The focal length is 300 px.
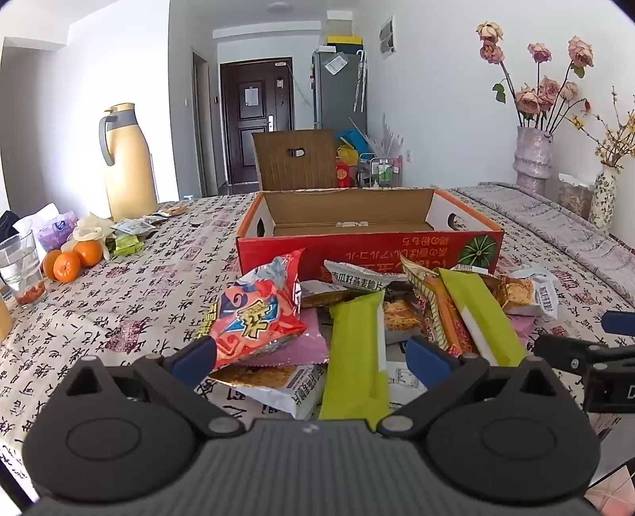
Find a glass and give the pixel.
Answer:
(22,266)

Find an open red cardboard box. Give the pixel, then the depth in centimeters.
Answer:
(357, 250), 31.5 centimeters

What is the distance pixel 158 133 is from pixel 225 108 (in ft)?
7.335

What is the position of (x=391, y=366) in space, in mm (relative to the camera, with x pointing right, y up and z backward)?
(59, -76, -210)

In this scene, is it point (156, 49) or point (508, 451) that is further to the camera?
point (156, 49)

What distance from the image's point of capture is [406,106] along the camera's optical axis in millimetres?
1864

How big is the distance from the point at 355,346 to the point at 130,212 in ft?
2.227

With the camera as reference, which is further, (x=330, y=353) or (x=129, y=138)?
(x=129, y=138)

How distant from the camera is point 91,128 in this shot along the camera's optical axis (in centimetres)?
217.7

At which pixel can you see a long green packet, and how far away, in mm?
(357, 349), 202 mm

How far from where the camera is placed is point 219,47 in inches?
142.42

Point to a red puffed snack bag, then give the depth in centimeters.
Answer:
(258, 314), 19.7 centimeters

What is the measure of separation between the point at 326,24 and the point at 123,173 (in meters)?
3.837

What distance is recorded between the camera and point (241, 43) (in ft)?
11.878

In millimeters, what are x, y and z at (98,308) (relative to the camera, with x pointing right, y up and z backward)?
(-276, -55, -309)

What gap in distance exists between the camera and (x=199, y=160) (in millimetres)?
3300

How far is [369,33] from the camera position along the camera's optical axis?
2310 mm

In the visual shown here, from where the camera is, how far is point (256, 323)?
0.609ft

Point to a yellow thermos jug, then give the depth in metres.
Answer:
[127,167], 0.597 metres

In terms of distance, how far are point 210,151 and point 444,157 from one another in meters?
3.201

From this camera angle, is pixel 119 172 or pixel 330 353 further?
pixel 119 172

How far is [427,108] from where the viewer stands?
1.548 meters
